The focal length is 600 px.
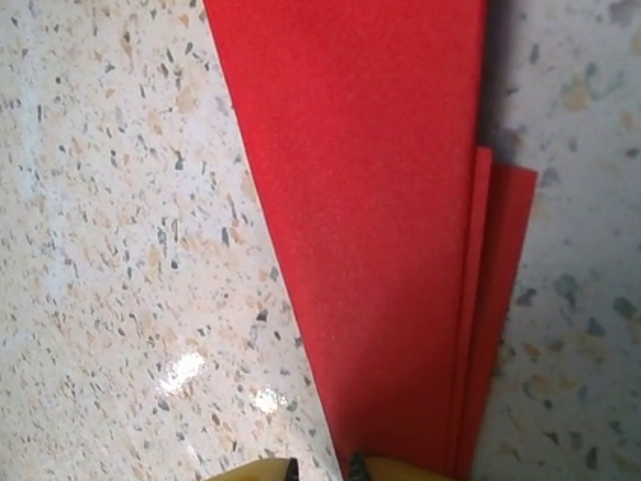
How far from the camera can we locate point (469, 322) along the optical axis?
0.234 feet

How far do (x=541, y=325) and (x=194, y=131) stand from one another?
0.217 feet

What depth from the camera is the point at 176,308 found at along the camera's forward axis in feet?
0.397

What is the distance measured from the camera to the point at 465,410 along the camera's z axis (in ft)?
0.248

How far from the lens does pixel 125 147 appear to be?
122 millimetres

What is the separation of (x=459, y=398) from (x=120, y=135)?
86 millimetres

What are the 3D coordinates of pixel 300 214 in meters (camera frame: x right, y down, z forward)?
(-0.003, -0.004, 0.083)

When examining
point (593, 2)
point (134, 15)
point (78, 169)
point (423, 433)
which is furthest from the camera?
point (78, 169)

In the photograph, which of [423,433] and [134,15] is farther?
[134,15]

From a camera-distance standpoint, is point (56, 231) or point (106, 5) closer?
point (106, 5)

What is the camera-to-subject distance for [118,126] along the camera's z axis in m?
0.122

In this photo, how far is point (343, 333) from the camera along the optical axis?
0.084 metres

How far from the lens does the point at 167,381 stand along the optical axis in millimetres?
131

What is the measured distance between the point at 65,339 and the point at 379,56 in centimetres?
13.6

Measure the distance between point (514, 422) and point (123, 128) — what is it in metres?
0.092

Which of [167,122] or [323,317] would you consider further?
[167,122]

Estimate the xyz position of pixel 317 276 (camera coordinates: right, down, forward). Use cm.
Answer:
(0.0, 0.5, 8.4)

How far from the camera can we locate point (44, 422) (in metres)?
0.199

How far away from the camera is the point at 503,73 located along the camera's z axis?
0.064 meters

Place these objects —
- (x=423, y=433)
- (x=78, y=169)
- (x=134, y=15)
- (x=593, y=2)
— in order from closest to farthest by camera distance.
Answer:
(x=593, y=2), (x=423, y=433), (x=134, y=15), (x=78, y=169)

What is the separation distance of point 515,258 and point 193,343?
0.242 feet

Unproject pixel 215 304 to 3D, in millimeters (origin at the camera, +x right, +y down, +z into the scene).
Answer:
(-20, 12, 111)
